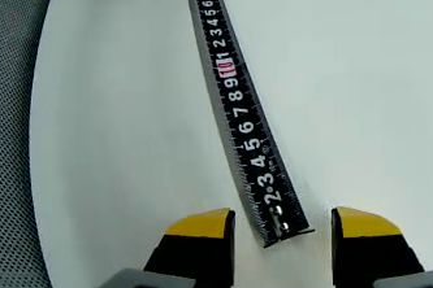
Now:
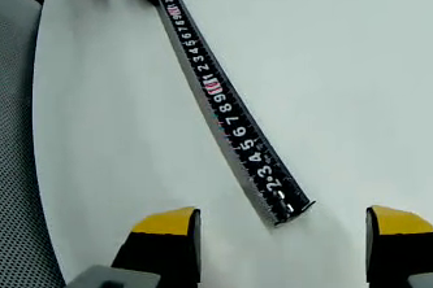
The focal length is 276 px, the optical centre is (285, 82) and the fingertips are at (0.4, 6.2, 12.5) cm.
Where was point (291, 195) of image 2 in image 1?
[290, 214]
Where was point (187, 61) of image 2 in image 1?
[203, 33]
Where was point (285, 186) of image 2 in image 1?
[285, 201]
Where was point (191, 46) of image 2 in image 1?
[211, 16]
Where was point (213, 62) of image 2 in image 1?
[232, 39]
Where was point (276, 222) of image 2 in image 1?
[267, 241]
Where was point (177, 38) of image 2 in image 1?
[197, 4]
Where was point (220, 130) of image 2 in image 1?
[224, 121]
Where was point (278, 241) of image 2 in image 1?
[269, 260]
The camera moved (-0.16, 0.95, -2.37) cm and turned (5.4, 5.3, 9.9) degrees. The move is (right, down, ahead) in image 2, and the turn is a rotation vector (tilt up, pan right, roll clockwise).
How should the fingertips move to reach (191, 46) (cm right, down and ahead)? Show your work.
Same point in image 1: (211, 16)
Lens distortion: small
Without the rotation = (211, 16) rotated by (-5.4, -5.3, -9.9) degrees = (176, 57)
Shift in x = 176 - 191 = -15 px
Pixels from centre = 176 - 285 = -109 px
Depth = (focal length * move right - pixels from centre * move ahead) / shift = (276 * (-0.16) - (-109) * (-2.37)) / (-15) = (-44.16 - 258.33) / (-15) = -302.49 / (-15) = 20.2 cm
Right of the camera ≈ -7.2 cm
Down from the camera ≈ -2.8 cm
From the fingertips = (right, down, depth) - fingertips = (-7.2, -2.8, 20.2) - (0.4, 6.2, 12.5) = (-7.6, -9.0, 7.7) cm
If I closed now, would that point be between the fingertips? no
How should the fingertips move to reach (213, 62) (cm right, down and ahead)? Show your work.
Same point in image 1: (232, 39)
Lens distortion: too large to triangulate
Estimated depth ≈ 19.8 cm
Right of the camera = (x - centre x) * depth / focal length = (213 - 285) * 19.8 / 276 = -5.2 cm
Down from the camera = (y - centre y) * depth / focal length = (62 - 82) * 19.8 / 276 = -1.4 cm
From the fingertips = (right, down, depth) - fingertips = (-5.2, -1.4, 19.8) - (0.4, 6.2, 12.5) = (-5.6, -7.6, 7.3) cm
If I closed now, would that point be between the fingertips? no
